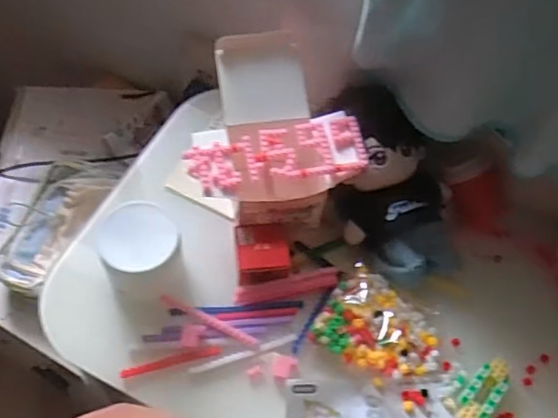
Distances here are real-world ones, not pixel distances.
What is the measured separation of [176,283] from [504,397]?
1.140ft

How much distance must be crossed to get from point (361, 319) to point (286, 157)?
0.17m

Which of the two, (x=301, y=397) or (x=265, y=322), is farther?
(x=265, y=322)

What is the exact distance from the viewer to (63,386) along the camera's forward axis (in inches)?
36.69

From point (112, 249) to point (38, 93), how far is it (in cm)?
49.4

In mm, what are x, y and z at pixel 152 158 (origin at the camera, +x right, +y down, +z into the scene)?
(-146, -58, 658)

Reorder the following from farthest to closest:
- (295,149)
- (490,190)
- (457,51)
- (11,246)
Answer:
(11,246), (490,190), (295,149), (457,51)

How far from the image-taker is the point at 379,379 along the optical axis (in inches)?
21.76

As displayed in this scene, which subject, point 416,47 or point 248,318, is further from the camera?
point 248,318

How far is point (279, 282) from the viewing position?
589mm

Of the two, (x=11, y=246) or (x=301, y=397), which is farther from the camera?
(x=11, y=246)

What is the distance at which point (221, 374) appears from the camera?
1.813 feet

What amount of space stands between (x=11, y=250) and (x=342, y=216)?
1.458 feet

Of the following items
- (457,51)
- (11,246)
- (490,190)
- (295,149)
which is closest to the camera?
(457,51)

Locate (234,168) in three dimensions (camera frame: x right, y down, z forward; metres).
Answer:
(-0.044, -0.039, 0.562)

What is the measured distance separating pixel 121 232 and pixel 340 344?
0.780ft

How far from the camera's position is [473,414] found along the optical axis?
1.739 feet

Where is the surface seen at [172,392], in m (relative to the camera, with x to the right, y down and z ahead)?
(-0.102, 0.176, 0.547)

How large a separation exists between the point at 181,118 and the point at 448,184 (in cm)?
32.2

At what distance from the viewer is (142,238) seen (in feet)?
1.79

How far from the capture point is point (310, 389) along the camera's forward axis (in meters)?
0.53

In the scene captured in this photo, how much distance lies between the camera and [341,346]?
55.3 cm

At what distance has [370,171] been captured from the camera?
0.58 meters
